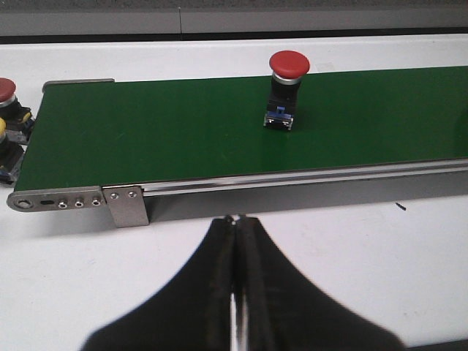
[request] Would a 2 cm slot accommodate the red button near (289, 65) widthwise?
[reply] No
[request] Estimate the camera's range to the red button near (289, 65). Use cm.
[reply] 33.5 cm
